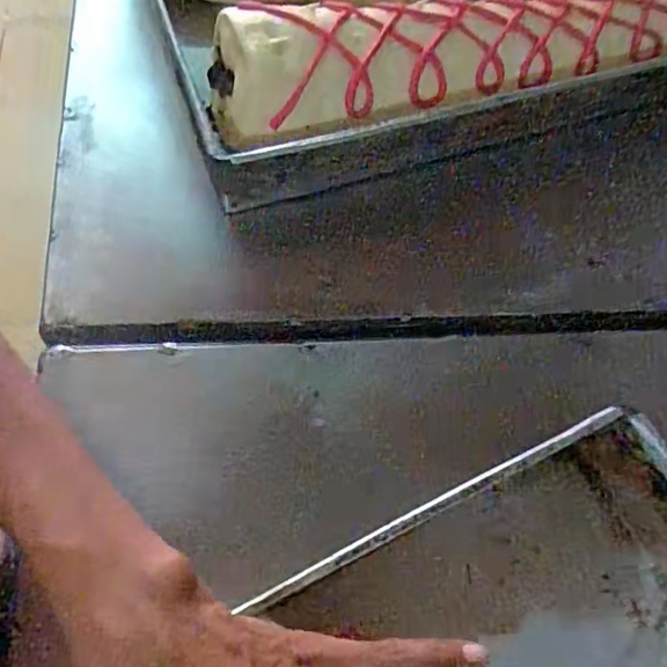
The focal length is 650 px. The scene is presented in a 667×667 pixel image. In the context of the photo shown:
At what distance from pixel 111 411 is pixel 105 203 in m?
0.16

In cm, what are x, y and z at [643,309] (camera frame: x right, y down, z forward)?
(20.9, -1.7, 45.7)

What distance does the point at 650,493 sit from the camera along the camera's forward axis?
0.38 metres

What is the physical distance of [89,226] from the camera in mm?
448

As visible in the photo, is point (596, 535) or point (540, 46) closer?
point (596, 535)

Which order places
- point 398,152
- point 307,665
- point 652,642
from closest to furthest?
point 307,665 → point 652,642 → point 398,152

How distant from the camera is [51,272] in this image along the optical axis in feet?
1.33

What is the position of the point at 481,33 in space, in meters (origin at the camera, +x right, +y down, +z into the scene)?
(0.106, -0.220, 0.470)

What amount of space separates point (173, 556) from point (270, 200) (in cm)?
26.3

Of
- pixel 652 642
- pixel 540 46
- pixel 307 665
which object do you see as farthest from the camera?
pixel 540 46

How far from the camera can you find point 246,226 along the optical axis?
1.504 ft

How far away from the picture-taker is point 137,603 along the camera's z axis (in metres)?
0.25

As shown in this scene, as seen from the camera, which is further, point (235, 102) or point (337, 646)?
point (235, 102)

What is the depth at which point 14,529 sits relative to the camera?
9.91 inches

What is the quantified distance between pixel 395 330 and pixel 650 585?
0.672 ft

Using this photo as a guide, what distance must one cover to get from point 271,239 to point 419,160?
0.385 ft

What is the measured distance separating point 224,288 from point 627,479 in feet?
0.93

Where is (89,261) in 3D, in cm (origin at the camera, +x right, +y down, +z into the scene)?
(-16.9, -5.0, 43.2)

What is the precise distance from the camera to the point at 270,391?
15.93 inches

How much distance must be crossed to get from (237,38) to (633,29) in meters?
0.32

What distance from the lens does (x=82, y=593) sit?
0.25 m

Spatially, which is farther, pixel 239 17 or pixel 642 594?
pixel 239 17

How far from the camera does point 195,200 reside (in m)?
0.46
